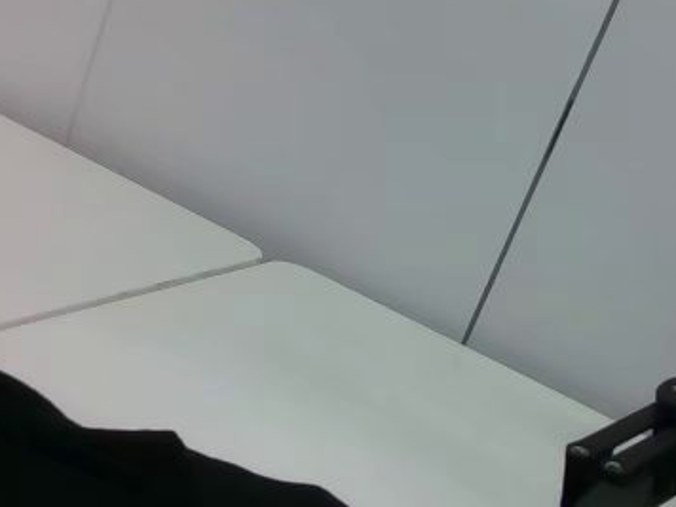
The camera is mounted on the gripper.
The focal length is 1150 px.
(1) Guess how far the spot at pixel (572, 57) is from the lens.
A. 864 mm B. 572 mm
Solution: A
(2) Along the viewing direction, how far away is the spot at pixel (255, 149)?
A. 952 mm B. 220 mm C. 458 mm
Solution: A
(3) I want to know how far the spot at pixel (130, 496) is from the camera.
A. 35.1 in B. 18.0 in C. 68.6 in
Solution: B
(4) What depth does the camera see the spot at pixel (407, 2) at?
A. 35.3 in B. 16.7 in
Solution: A
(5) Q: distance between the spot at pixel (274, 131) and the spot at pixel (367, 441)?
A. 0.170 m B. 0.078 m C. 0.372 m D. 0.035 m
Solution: C
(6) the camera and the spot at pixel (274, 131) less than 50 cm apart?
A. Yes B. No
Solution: B
